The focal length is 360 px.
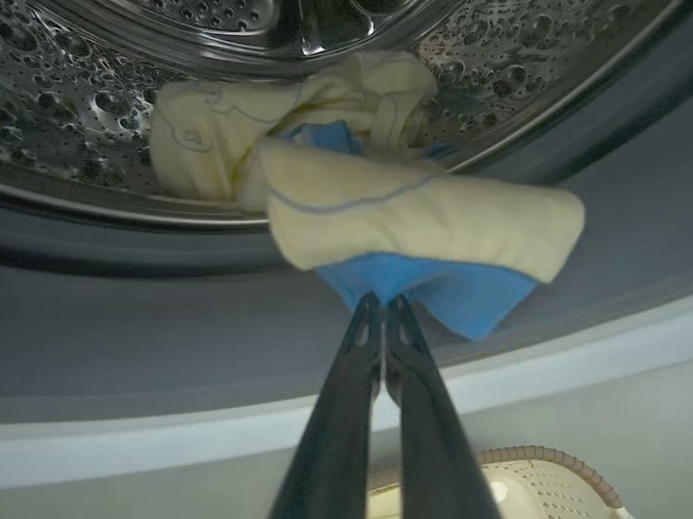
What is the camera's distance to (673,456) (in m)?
0.357

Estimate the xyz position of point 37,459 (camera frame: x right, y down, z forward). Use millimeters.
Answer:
(-147, 96, 178)

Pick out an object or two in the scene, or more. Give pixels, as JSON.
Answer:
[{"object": "grey gasket", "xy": [104, 324]}, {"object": "pale yellow garment", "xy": [427, 224]}]

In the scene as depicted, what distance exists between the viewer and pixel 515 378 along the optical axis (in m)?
0.197

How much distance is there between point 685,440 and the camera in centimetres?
36.1

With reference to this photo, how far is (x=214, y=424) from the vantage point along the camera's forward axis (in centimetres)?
20.6

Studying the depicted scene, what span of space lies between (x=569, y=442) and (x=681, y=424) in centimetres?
13.7

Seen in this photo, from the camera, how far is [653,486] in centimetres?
34.9

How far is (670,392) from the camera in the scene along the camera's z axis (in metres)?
0.384

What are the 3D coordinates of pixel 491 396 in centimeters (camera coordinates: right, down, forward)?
(8.5, 8.1, 20.2)

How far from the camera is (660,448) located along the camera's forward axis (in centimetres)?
36.3

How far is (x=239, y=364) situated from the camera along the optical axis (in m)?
0.110
